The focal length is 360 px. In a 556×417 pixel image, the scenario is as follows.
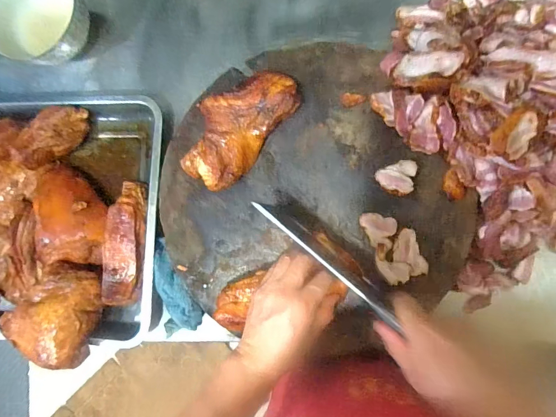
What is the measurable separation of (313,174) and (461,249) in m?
0.208

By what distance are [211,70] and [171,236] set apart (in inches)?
11.09

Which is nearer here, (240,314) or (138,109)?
(240,314)

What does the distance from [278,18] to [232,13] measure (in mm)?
77

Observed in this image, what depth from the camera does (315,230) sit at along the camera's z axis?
1.571 ft

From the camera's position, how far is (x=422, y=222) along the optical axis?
0.461 m

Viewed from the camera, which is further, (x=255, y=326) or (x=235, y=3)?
(x=235, y=3)

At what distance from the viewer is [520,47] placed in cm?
39.7

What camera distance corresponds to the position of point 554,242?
48.6 centimetres

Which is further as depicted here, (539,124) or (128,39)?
(128,39)

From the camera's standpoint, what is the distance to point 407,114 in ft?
1.484

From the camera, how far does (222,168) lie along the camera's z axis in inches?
19.01

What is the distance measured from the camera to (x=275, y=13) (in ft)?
1.940

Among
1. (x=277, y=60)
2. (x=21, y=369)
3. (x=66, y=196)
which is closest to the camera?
(x=277, y=60)

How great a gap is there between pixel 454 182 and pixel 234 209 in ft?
0.938

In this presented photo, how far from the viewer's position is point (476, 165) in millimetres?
438

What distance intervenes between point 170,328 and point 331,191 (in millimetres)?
343

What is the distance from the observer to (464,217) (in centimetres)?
45.0

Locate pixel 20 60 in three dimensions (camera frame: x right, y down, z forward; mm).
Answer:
(-423, -243, 599)

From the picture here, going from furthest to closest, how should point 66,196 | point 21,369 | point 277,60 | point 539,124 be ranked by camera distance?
point 21,369
point 66,196
point 277,60
point 539,124

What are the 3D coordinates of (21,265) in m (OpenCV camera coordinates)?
(-0.417, 0.093, 0.593)

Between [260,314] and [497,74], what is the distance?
0.383 m

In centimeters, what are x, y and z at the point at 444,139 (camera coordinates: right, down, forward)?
(20.1, -8.3, 44.2)
